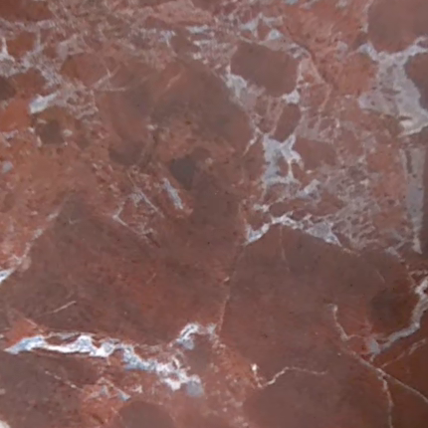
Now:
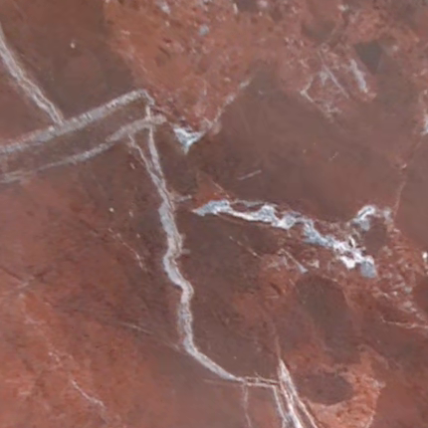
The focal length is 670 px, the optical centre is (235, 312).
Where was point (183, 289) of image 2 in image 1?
out of view
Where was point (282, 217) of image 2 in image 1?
[100, 346]
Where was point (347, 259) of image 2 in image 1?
[172, 380]
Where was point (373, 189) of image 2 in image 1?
[195, 306]
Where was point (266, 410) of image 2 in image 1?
out of view
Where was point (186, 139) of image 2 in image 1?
out of view
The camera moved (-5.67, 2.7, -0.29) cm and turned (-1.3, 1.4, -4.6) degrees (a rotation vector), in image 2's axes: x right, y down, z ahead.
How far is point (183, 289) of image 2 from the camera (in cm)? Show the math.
Same point in image 1: out of view, so can't triangulate
Depth by eye ≈ 18.5 cm
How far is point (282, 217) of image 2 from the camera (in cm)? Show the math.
Same point in image 1: (100, 346)
Lens distortion: small, but non-square pixels can throw off triangulation
Depth by eye ≈ 19.1 cm
